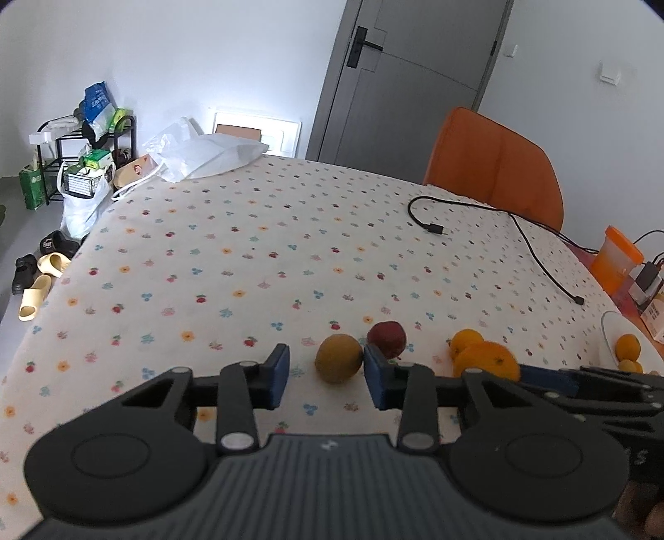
Can you tell how much farther the camera is from the spot at pixel (416, 251) than from the spot at pixel (132, 351)?
1) 0.16 m 2) 0.31 m 3) 0.60 m
=> 1
Can you tell how much farther the camera is from the spot at pixel (555, 315) than from the spot at pixel (239, 411)?
1) 0.34 m 2) 0.53 m 3) 0.21 m
=> 3
Can you tell how much farther the camera is from the spot at pixel (284, 83) than from the spot at pixel (549, 166)?
1) 0.66 m 2) 0.46 m 3) 0.32 m 4) 0.23 m
=> 1
how far apart the spot at pixel (549, 166) and the spot at pixel (284, 83)
1) 1.26 m 2) 2.50 m
=> 1
Tell me the distance from the viewpoint to the spot at pixel (190, 88).
1) 2.68 m 2) 1.26 m 3) 0.59 m
=> 2
